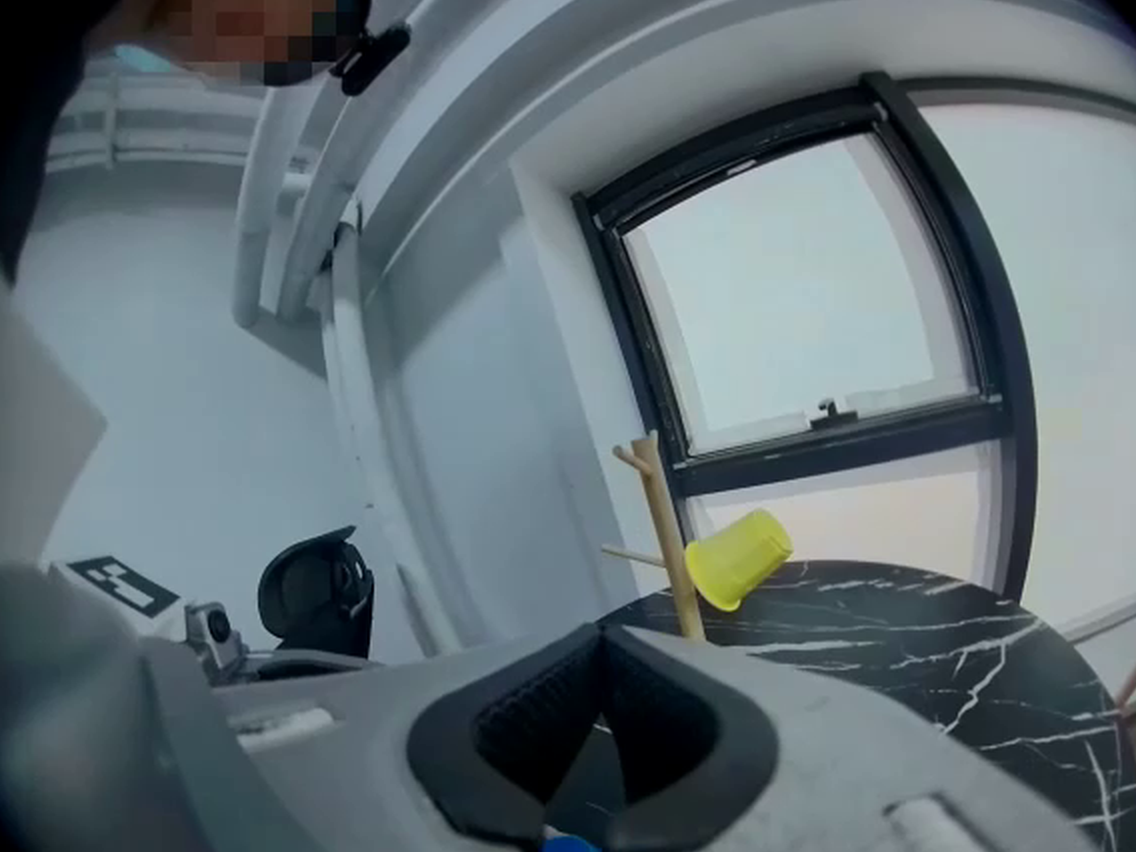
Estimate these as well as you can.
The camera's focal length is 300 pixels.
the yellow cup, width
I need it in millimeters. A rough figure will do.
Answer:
58 mm
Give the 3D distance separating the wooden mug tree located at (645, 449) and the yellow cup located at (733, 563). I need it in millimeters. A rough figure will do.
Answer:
125 mm
